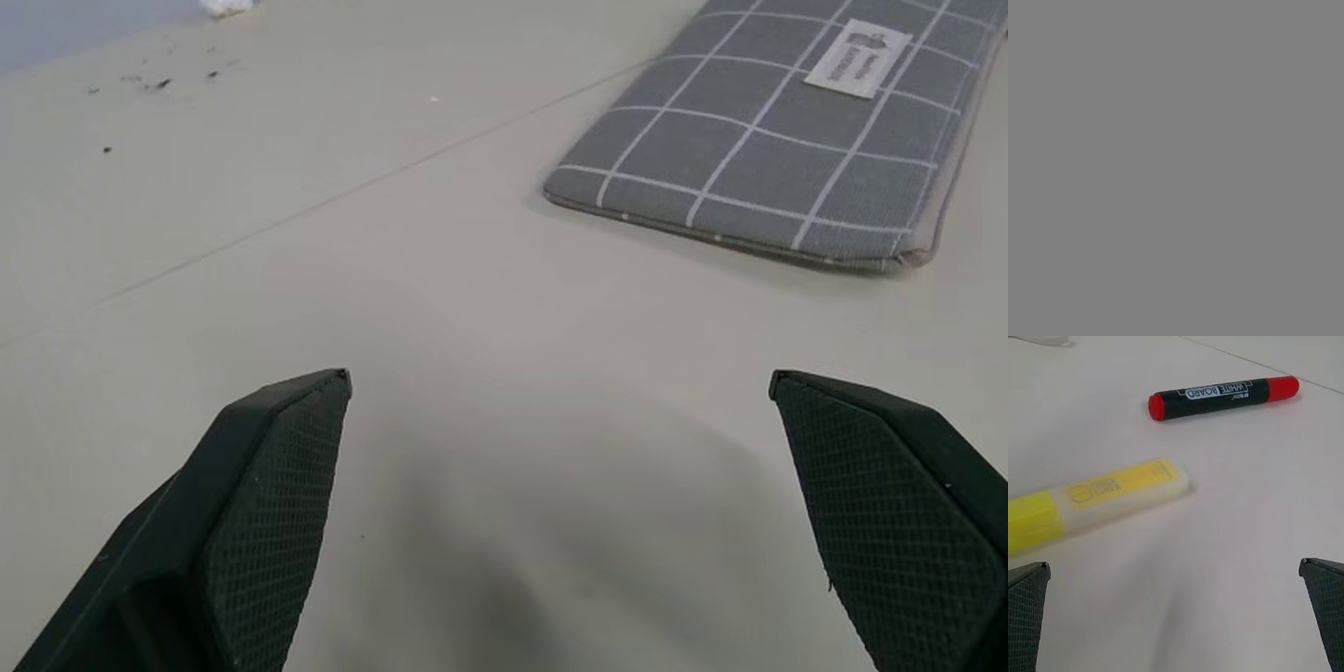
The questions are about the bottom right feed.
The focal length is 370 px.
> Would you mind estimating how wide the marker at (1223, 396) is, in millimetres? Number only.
18
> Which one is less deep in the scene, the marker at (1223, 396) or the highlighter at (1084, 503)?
highlighter
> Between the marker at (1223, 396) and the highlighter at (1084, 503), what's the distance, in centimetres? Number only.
14.3
